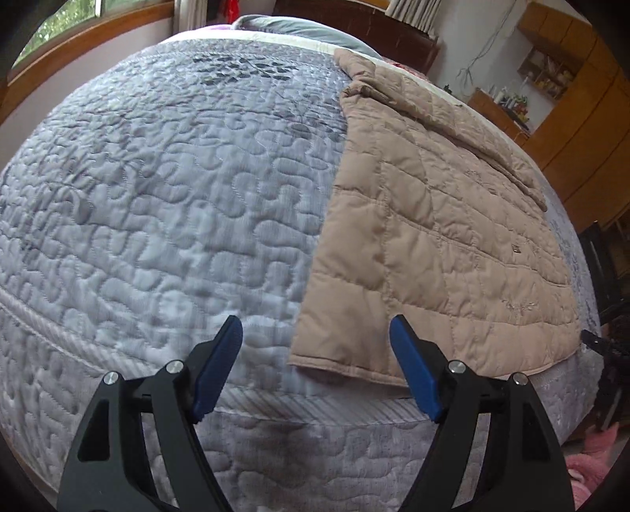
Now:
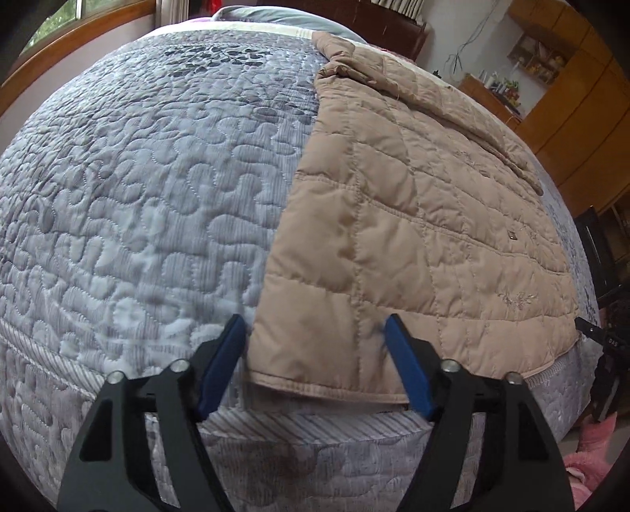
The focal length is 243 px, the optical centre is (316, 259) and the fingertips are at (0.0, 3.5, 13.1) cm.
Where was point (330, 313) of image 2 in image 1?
[367, 307]
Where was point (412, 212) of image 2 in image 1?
[430, 225]
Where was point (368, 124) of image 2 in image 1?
[391, 145]
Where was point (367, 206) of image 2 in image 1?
[393, 219]
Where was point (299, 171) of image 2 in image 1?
[336, 186]
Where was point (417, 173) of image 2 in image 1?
[434, 191]
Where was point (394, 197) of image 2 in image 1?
[414, 212]
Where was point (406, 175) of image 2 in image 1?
[424, 193]
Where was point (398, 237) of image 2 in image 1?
[418, 247]
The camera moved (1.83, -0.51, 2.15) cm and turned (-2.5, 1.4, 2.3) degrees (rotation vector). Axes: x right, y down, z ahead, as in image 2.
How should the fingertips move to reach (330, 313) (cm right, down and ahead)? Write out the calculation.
Match in image 1: (367, 307)
Lens distortion: small
With the camera's turn undone = (367, 307) rotated by (2.5, -1.4, -2.3) degrees = (362, 294)
Shift in x = 362 − 330 = 32 px
Pixels from centre = 362 − 316 = 46 px
Depth = (focal length × move right − pixels from centre × move ahead) ÷ shift = (243 × 1.83 − 46 × 2.15) ÷ 32 = (444.69 − 98.9) ÷ 32 = 345.79 ÷ 32 = 10.8 cm
Right of the camera = (x − centre x) × depth ÷ focal length = (330 − 316) × 10.8 ÷ 243 = 0.6 cm
Down from the camera = (y − centre y) × depth ÷ focal length = (313 − 259) × 10.8 ÷ 243 = 2.4 cm
From the fingertips = (right, down, depth) − fingertips = (0.6, 2.4, 10.8) − (0.0, 3.5, 13.1) = (0.6, -1.1, -2.3) cm
Would the fingertips close on that exact spot? maybe
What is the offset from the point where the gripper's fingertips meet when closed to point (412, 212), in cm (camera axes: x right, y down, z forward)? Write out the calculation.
Match in image 1: (430, 225)
Lens distortion: too large to triangulate
Depth ≈ 15.3 cm
Right of the camera ≈ 6.5 cm
Down from the camera ≈ -3.2 cm
From the fingertips = (right, down, depth) − fingertips = (6.5, -3.2, 15.3) − (0.0, 3.5, 13.1) = (6.5, -6.7, 2.2) cm
Would the fingertips close on that exact spot? no
